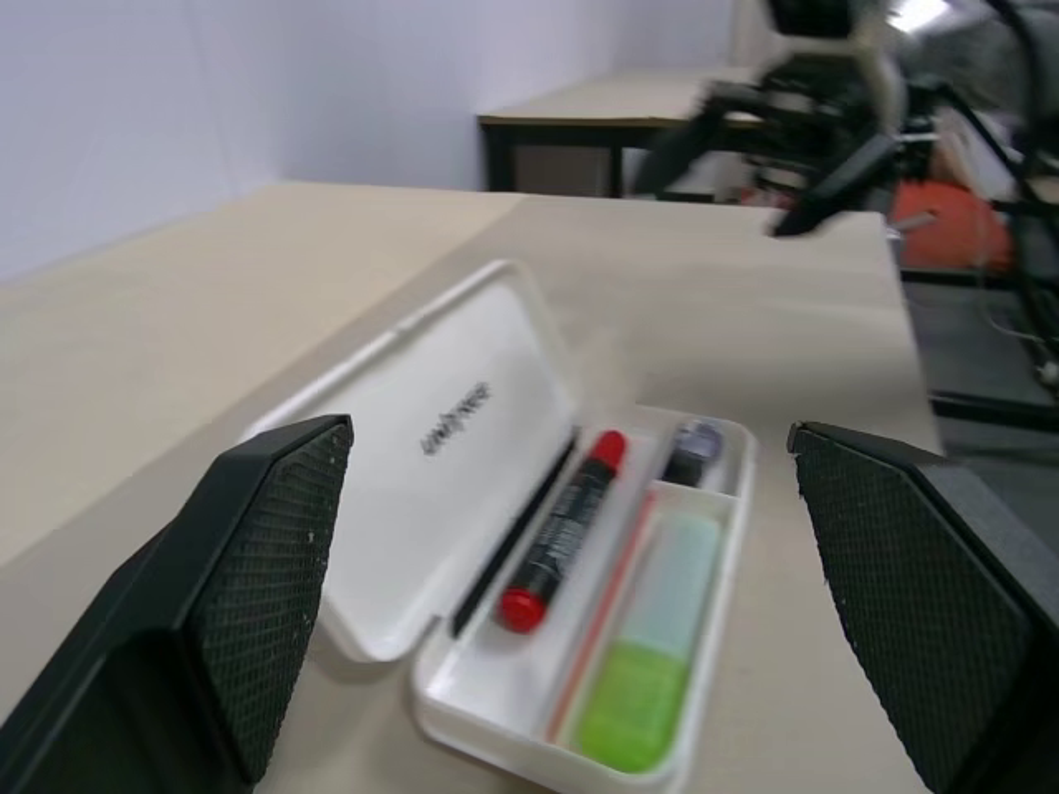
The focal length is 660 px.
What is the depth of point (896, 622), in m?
0.07
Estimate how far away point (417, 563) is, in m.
0.22
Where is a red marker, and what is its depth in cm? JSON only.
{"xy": [527, 596], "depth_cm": 23.3}
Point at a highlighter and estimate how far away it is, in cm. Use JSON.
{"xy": [626, 728], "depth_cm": 19.1}
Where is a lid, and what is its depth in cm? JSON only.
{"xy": [460, 401], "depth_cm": 25.5}
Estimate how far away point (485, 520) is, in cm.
25.4
